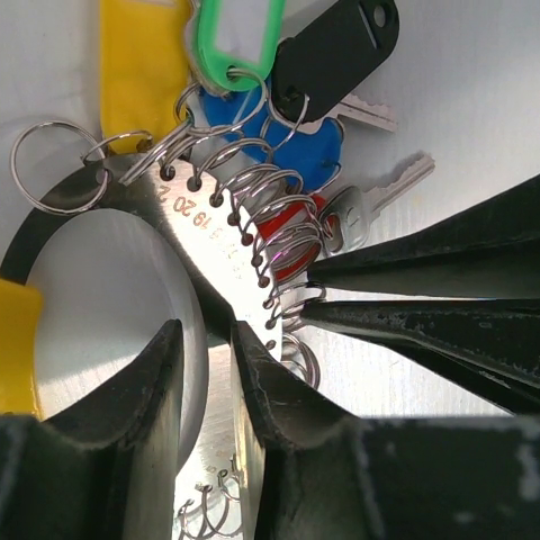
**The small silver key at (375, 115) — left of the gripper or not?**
No.

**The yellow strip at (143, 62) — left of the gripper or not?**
Yes.

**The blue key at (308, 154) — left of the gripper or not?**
No.

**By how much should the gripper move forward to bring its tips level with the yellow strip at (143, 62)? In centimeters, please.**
3.0 centimeters.

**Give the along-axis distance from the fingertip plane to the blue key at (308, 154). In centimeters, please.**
3.4 centimeters.

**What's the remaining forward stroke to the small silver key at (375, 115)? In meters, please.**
0.052 meters.

